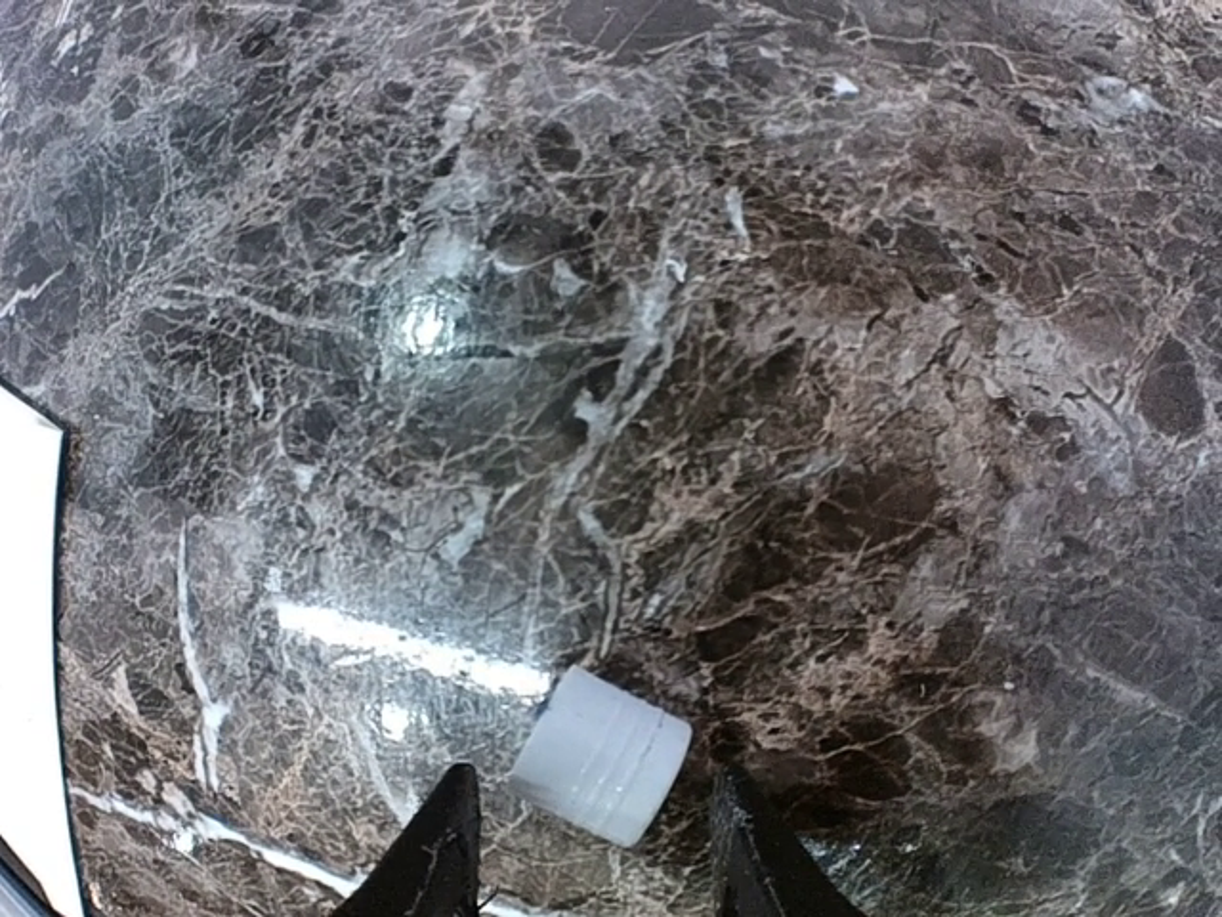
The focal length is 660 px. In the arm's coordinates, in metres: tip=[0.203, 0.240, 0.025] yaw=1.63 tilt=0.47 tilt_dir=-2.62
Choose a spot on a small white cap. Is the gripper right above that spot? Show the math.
Small white cap: at (600, 763)
Spot straight below the gripper: (594, 792)
Gap right in the picture ≈ 0.001 m
Gap up in the picture ≈ 0.006 m
Picture right, in the arm's axes = (cos(yaw), sin(yaw)) = (cos(1.63), sin(1.63)) = (-0.059, 0.998)
Picture up, in the arm's axes = (-sin(yaw), cos(yaw)) = (-0.998, -0.059)
Move = gap right * picture right + gap up * picture up = 0.001 * (-0.059, 0.998) + 0.006 * (-0.998, -0.059) = (-0.006, 0.001) m
Goal = tip + move = (0.203, 0.240) + (-0.006, 0.001) = (0.197, 0.241) m
Distance to move = sqrt((-0.006)^2 + 0.001^2) = 0.006 m
Lined up (within 0.02 m)? 0.006 < 0.02, so yes
